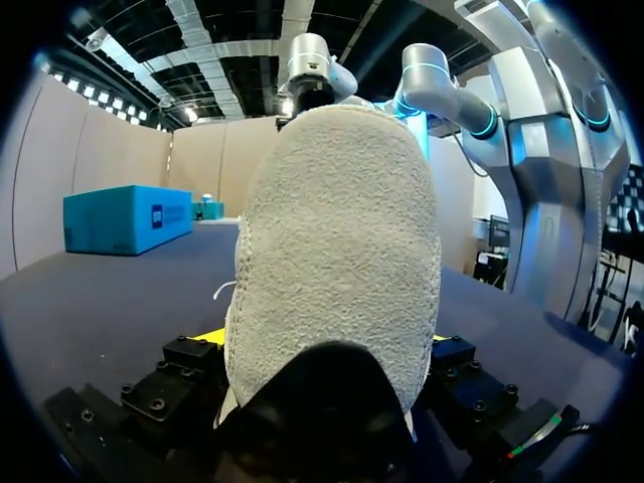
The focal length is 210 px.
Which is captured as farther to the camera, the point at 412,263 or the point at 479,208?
the point at 479,208

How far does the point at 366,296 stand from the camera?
5.3cm

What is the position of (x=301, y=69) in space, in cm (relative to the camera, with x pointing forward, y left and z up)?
(33.2, 4.0, 37.0)

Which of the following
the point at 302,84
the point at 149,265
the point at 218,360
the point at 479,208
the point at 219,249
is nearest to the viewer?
the point at 218,360

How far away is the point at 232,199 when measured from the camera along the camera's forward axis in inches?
87.82

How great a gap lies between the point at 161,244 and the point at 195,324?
1.330 feet

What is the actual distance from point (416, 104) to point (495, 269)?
2.256 m

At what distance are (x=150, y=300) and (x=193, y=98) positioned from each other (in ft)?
19.811

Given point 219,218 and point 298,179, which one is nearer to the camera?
point 298,179

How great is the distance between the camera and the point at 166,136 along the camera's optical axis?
1.973 m

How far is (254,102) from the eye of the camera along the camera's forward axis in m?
4.480

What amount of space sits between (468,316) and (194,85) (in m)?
5.822

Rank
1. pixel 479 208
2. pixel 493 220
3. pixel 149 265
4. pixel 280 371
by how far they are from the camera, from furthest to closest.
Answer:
pixel 479 208, pixel 493 220, pixel 149 265, pixel 280 371

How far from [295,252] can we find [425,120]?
6.241 ft

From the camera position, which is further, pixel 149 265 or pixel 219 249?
pixel 219 249

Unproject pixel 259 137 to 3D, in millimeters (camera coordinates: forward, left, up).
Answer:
(2107, 692, 1230)

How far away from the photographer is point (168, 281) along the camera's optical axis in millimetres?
227

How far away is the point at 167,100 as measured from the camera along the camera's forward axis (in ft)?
11.074

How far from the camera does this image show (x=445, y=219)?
2349 millimetres

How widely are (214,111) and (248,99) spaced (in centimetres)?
100.0

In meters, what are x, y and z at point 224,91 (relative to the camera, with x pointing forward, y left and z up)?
(3.591, 2.218, 3.607)

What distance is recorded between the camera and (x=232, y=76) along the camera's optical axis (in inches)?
133.29

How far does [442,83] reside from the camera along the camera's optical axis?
313 mm
